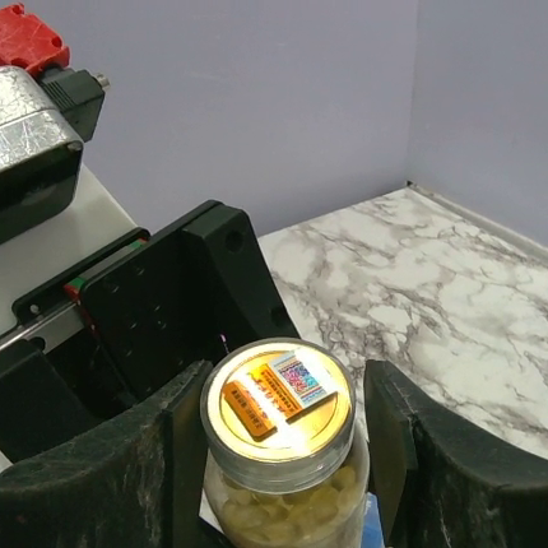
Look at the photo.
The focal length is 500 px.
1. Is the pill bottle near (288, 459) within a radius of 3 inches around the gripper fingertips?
yes
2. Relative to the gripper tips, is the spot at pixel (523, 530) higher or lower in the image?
lower
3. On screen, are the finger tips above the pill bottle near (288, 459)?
yes
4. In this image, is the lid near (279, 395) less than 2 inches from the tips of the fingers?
yes
